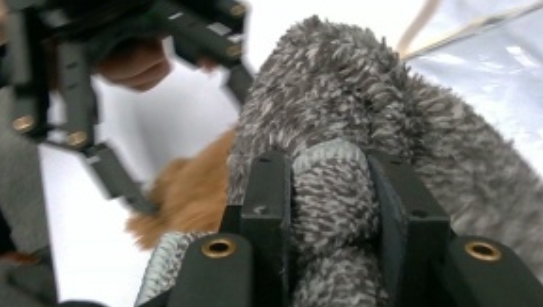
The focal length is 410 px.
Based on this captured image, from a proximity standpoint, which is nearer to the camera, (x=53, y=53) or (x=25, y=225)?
(x=53, y=53)

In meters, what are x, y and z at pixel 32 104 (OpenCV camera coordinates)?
(-0.111, -0.023, 0.194)

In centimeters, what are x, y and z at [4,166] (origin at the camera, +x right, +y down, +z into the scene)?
(-80.2, 4.0, 125.7)

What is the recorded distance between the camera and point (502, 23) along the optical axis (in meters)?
0.389

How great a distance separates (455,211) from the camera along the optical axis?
4.06 inches

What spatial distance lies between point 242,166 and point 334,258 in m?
0.046

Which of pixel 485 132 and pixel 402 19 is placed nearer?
pixel 485 132

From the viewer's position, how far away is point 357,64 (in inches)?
4.87

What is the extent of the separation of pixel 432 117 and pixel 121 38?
0.162 meters

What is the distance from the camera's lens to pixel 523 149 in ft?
0.931

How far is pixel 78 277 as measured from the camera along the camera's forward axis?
0.836 feet

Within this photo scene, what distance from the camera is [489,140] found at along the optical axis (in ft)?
0.372

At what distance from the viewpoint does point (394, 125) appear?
11.5 cm

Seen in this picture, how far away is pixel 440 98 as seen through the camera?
0.434ft

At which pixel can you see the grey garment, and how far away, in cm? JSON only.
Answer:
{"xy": [330, 96], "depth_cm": 11.7}

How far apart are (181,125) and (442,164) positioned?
0.253 meters

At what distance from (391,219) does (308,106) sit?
46mm

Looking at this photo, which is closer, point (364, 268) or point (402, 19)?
point (364, 268)
